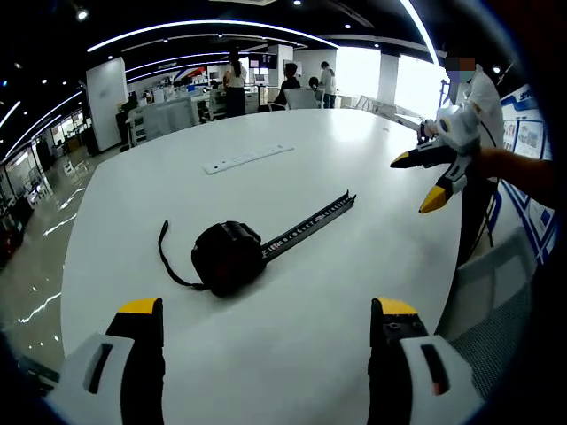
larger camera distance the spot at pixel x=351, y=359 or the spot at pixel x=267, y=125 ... the spot at pixel x=267, y=125
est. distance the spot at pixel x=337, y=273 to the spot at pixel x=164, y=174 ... 49.9 cm
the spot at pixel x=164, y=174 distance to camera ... 46.2 cm
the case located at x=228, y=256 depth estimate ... 18.7 cm
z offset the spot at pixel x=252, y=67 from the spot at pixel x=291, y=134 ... 204.5 cm
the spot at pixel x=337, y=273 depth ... 25.2 cm
